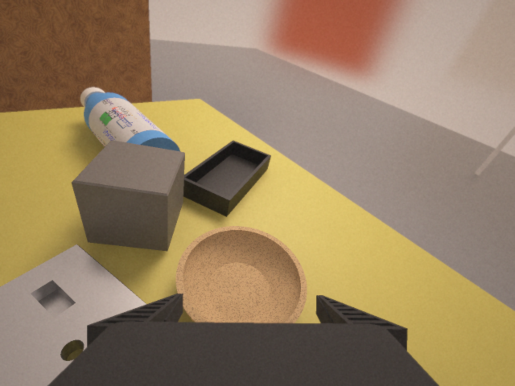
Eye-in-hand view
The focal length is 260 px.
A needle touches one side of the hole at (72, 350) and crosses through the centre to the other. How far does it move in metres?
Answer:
0.01 metres.
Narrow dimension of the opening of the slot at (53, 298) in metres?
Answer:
0.01 metres.
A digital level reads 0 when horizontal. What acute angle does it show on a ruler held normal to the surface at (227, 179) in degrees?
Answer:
90 deg.
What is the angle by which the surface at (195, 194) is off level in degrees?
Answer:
90 deg.
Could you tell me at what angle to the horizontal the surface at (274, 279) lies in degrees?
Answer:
34 deg.
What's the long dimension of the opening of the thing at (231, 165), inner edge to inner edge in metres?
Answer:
0.10 metres.
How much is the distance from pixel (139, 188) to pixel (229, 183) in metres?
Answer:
0.12 metres.
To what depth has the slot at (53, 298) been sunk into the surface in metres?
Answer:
0.01 metres.
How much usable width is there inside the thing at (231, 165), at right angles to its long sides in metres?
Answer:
0.05 metres.
